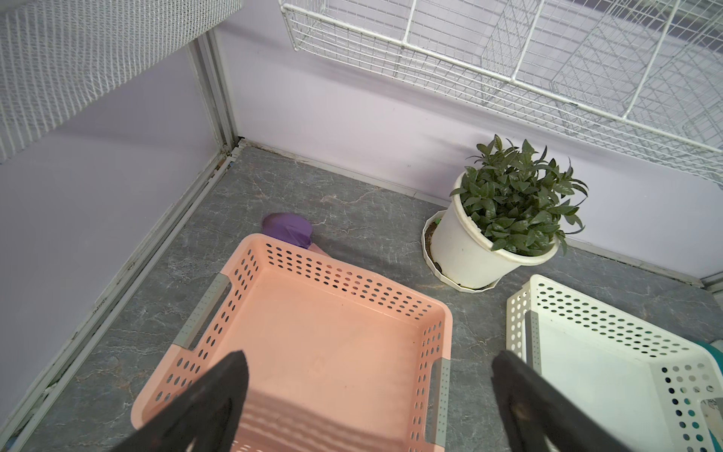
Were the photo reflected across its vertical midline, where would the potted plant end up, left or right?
left

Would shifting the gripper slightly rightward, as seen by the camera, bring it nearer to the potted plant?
yes

